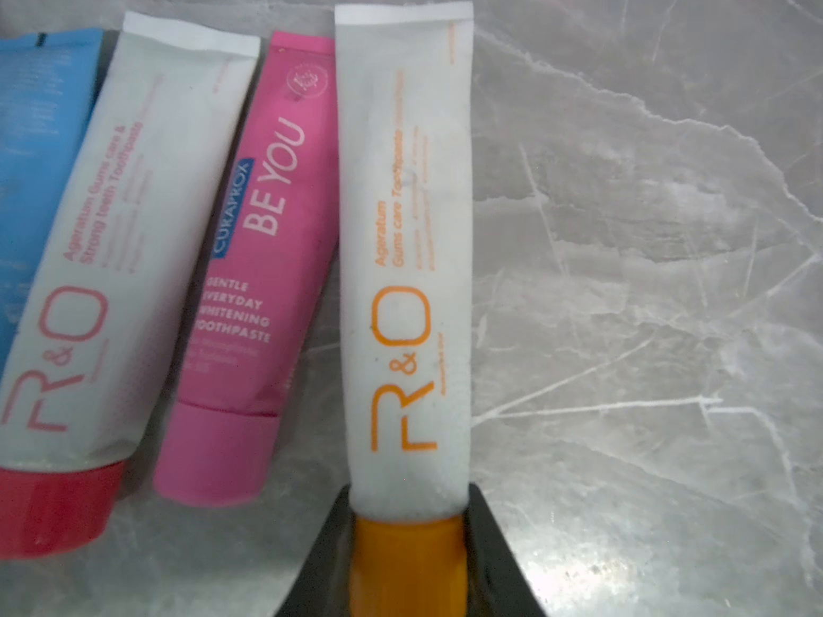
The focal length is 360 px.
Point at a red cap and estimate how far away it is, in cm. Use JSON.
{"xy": [48, 513], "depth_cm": 8.9}
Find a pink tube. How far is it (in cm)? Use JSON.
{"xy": [264, 244], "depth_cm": 10.6}
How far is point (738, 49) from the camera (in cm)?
15.1
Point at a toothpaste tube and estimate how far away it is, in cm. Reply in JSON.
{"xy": [406, 244], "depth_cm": 9.4}
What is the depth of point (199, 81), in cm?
11.9
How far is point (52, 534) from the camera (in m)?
0.089
